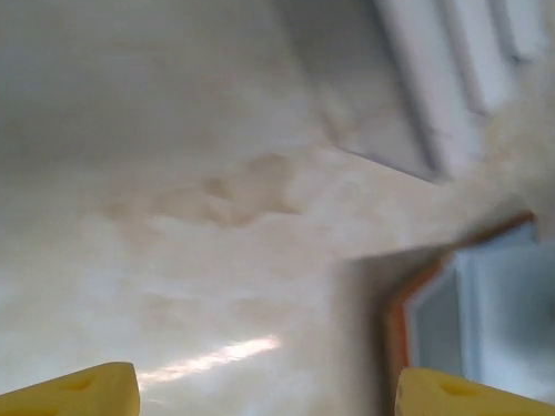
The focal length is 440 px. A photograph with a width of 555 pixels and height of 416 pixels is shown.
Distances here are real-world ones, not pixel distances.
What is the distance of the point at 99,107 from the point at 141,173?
0.03m

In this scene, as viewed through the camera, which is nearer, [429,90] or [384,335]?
[429,90]

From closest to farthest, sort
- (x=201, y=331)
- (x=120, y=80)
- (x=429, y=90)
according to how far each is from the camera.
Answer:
(x=429, y=90) → (x=120, y=80) → (x=201, y=331)

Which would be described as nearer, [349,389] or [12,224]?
[12,224]

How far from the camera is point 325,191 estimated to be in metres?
0.19

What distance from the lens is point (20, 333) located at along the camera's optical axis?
13.2 centimetres

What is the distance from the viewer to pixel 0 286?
0.13m

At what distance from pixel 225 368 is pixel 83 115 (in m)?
0.11

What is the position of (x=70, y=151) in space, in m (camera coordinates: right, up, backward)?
(-0.065, 0.018, -0.135)

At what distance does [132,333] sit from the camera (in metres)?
0.15

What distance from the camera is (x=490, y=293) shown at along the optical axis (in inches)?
9.69

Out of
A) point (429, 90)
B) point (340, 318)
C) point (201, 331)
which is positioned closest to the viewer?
point (429, 90)

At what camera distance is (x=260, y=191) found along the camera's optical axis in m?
0.17

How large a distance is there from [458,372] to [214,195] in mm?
174

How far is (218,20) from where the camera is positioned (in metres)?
0.16

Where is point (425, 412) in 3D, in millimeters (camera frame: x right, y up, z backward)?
(27, -37, -77)

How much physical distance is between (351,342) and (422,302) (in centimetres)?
3.9

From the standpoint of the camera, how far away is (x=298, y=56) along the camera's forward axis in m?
0.18

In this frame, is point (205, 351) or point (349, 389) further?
point (349, 389)

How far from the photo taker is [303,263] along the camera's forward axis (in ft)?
0.62

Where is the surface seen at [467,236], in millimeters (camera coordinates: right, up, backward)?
(108, -16, -249)

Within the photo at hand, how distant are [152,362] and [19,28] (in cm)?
11.6

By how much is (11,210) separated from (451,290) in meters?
0.20
